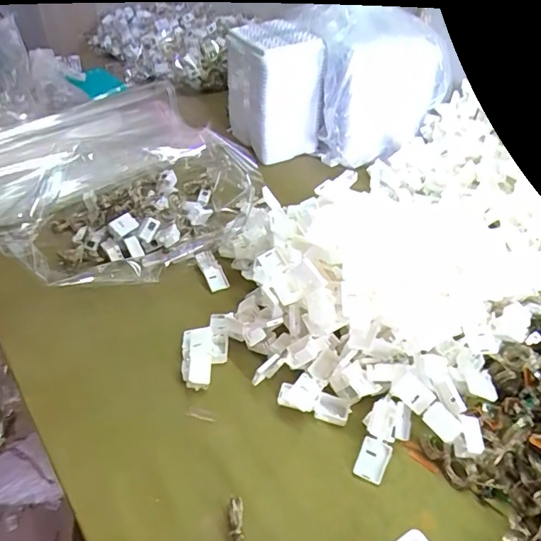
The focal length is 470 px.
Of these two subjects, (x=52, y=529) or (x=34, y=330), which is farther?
(x=52, y=529)

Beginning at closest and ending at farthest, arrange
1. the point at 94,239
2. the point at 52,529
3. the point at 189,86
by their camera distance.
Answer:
the point at 94,239 → the point at 189,86 → the point at 52,529

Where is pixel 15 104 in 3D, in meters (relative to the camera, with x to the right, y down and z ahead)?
(-0.441, -0.289, 0.819)

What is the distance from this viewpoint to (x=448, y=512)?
12.44 inches

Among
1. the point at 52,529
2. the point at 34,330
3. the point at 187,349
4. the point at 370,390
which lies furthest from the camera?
the point at 52,529

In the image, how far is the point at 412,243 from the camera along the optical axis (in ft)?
1.464

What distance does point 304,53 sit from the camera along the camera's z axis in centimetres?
61.5

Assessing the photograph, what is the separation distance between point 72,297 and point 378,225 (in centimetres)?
30.3

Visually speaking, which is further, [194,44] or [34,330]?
[194,44]

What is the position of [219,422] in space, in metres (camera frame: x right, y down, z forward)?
(-0.040, 0.120, 0.372)

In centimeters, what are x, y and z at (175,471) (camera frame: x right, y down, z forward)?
(-6.8, 14.3, 33.5)

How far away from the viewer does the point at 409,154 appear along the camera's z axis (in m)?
0.649

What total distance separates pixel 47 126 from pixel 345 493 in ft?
2.083

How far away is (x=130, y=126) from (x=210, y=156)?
13.42 inches

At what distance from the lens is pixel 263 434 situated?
362 millimetres

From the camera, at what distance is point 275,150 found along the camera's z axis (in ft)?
2.269

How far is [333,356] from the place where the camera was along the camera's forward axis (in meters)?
0.385

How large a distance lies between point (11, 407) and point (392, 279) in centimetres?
35.7

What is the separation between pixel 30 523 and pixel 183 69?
99.4cm

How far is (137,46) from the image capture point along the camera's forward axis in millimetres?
962

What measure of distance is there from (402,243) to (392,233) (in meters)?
0.014

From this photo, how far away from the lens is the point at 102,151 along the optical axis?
0.754 metres

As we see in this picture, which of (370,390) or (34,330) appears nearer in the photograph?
(370,390)
